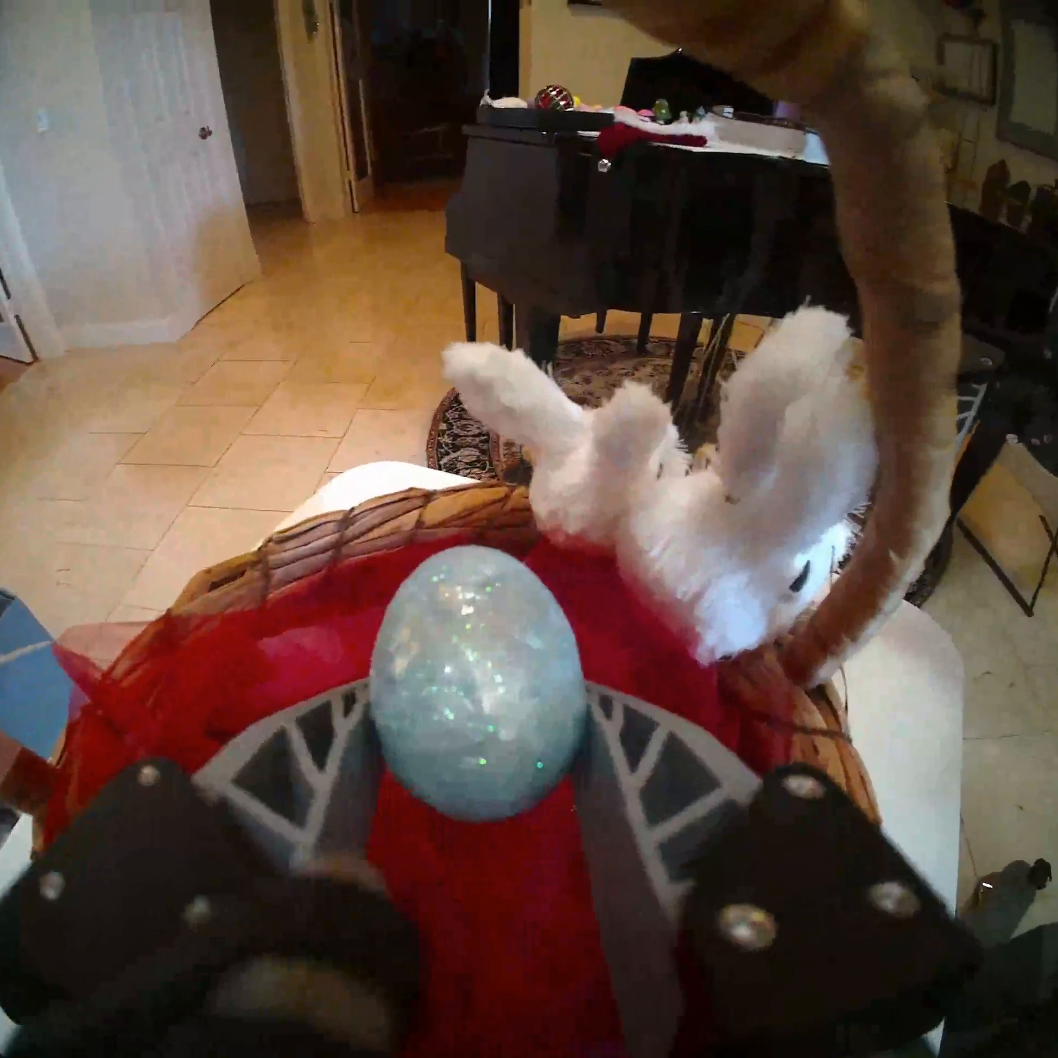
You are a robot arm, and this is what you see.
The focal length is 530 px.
What would you say the width of the silvery glitter egg at (x=477, y=693) is?
Answer: 4.0 cm
Between the woven basket at (x=492, y=514) and the silvery glitter egg at (x=477, y=693), what's the distance?
Answer: 11.5 cm
How do the silvery glitter egg at (x=477, y=693) and the woven basket at (x=492, y=514) compare, which is closer to the camera?
Answer: The silvery glitter egg
